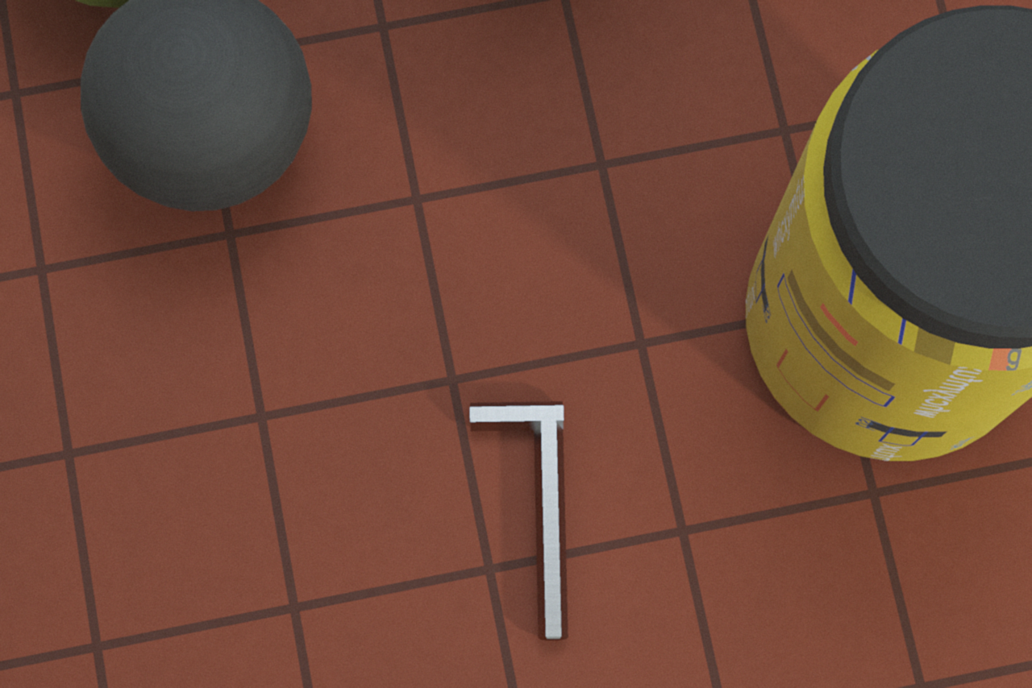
Q: How far is the ball at x=196, y=100 away from pixel x=959, y=258? Roughly is fine. Spell it out.
A: Two hundred sixteen millimetres.
Q: For this image, determine the depth of the hex key at x=546, y=499. Roughly is fine. Spell it out.
A: Five hundred seventy-two millimetres.
Q: The hex key at x=546, y=499 to pixel x=576, y=205, how far? Roughly is fine. Spell it out.
A: Ninety-three millimetres.
Q: Can you tell how far pixel x=153, y=104 is from the camera? Roughly is fine. Spell it out.
A: Five hundred forty-one millimetres.
